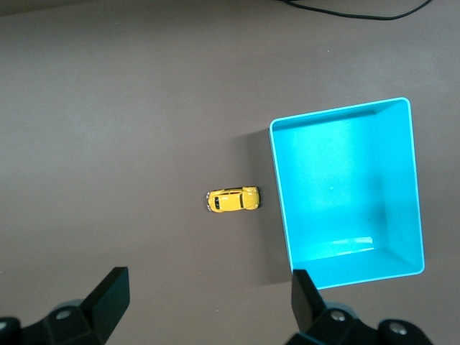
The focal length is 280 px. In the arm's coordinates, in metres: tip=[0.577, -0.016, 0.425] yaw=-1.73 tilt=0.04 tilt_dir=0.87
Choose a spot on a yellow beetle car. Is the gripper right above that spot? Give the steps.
Yellow beetle car: pixel (233, 199)
Going straight down, the gripper lands at: (231, 182)
Offset right in the picture ≈ 0.005 m
Offset up in the picture ≈ -0.031 m
Picture right, in the arm's axes = (cos(yaw), sin(yaw)) = (cos(-1.73), sin(-1.73)) = (-0.159, -0.987)
Picture up, in the arm's axes = (-sin(yaw), cos(yaw)) = (0.987, -0.159)
Move = offset right × picture right + offset up × picture up = 0.005 × (-0.159, -0.987) + (-0.031) × (0.987, -0.159) = (-0.031, 0.000) m
Target = tip + move = (0.577, -0.016) + (-0.031, 0.000) = (0.546, -0.016) m
Distance to move = √((-0.031)² + 0.000²) = 0.031 m
Lined up (within 0.02 m)? 0.031 ≥ 0.02, so no
